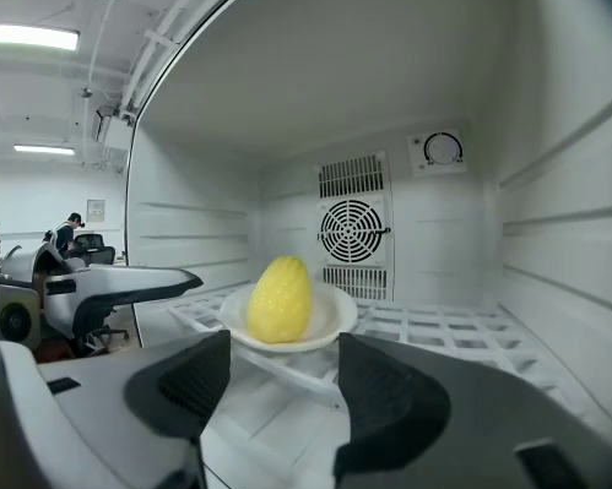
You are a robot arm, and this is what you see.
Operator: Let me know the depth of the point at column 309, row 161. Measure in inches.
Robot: Roughly 10.5 inches.
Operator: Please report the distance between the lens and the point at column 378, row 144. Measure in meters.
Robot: Roughly 0.218 meters.
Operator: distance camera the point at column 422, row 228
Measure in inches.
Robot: Roughly 8.0 inches.
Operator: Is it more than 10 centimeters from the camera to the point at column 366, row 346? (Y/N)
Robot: N.
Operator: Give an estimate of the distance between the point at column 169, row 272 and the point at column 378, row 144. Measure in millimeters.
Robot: Roughly 264 millimeters.
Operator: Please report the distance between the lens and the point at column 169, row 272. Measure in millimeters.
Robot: Roughly 103 millimeters.
